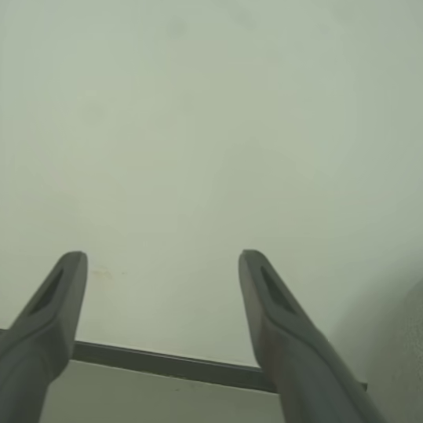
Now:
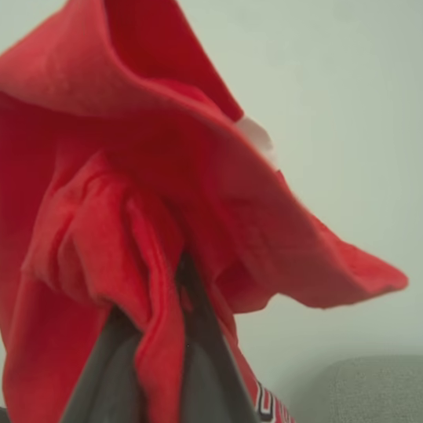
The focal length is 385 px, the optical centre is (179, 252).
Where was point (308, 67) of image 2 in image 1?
out of view
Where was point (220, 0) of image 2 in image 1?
out of view
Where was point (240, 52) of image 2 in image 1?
out of view
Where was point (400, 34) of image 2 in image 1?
out of view
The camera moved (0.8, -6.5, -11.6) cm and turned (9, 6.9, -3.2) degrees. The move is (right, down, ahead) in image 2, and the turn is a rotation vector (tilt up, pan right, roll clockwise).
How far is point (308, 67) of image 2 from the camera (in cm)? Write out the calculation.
Match in image 1: out of view, so can't triangulate
Depth: about 40.9 cm
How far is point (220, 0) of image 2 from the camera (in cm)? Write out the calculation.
Match in image 1: out of view, so can't triangulate
Depth: about 40.0 cm
